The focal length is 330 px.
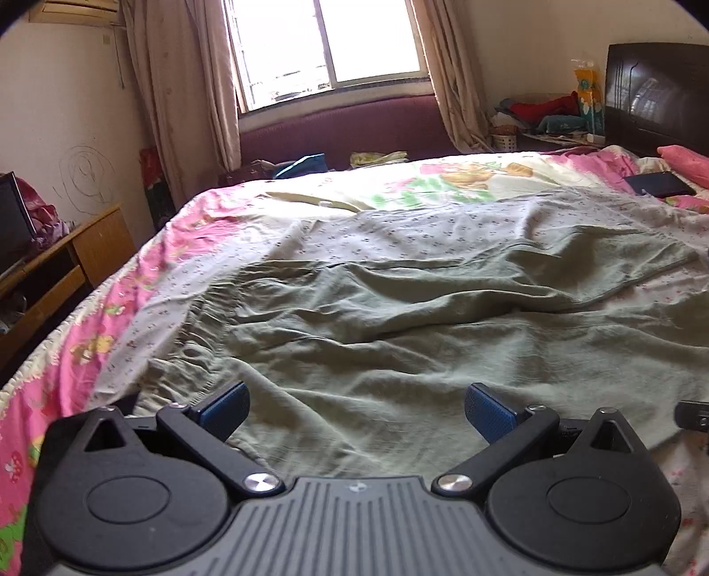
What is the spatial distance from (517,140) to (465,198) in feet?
4.92

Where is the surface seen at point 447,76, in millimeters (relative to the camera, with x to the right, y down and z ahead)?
(579, -1486, 1681)

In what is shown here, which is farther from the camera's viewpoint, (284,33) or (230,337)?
(284,33)

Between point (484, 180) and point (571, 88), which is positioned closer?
point (484, 180)

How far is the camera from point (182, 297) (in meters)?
0.47

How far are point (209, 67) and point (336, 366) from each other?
7.654 ft

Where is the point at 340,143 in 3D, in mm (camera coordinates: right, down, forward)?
(-106, -1073, 1971)

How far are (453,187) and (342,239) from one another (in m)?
0.35

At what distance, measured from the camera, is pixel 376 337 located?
1.014 ft

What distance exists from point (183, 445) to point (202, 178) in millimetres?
2345

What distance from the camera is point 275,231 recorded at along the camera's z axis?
2.186ft

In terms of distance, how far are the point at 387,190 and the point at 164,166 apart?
6.376 feet

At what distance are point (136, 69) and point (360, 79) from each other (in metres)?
1.71

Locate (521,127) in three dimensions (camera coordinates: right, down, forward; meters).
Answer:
(1.019, -1.119, 1.644)

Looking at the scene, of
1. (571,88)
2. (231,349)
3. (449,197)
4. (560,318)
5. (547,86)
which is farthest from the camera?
(547,86)

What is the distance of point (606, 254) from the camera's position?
375 mm

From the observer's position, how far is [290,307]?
0.39 meters

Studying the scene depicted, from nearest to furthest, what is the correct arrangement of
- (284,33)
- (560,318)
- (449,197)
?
(560,318), (449,197), (284,33)

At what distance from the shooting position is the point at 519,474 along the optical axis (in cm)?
5.8

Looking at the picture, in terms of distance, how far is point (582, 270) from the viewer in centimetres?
35.7

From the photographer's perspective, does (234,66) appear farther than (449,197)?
Yes

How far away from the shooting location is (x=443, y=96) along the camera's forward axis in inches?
68.57

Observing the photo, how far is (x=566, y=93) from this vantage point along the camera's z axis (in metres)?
1.42
